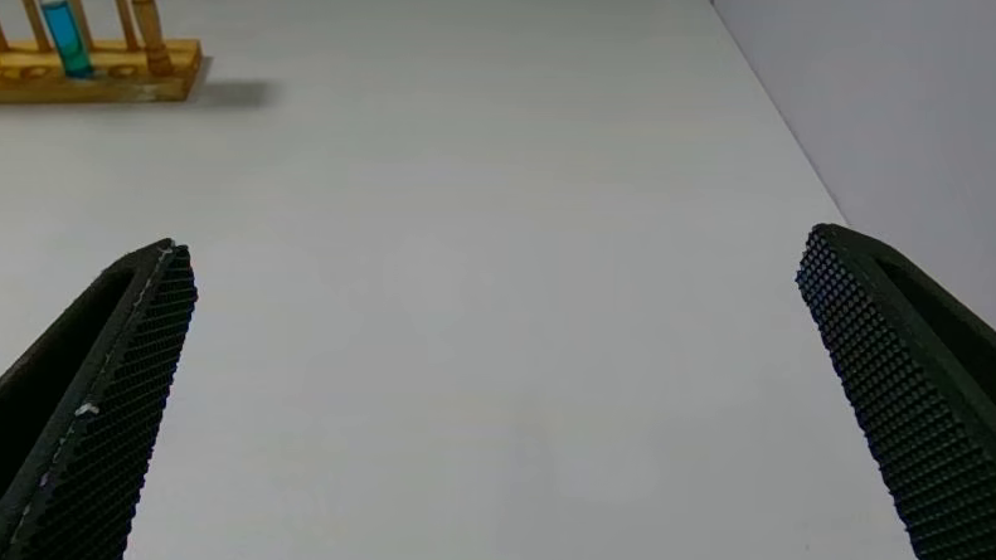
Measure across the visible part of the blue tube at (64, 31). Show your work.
Real span ≈ 5.1 cm
Edges: (54, 2), (81, 77)
Span in the image = sqrt((81 - 54)^2 + (77 - 2)^2) = 80 px
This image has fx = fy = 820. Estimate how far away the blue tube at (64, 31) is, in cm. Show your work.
Distance from the camera = focal length * real span / span in the image = 820 * 5.1 / 80 = 52.3 cm
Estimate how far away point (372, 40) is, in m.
0.664
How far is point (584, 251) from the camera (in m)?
0.461
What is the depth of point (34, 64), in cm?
56.6
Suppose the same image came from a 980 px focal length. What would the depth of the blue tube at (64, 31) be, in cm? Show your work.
Distance from the camera = focal length * real span / span in the image = 980 * 5.1 / 80 = 62.5 cm
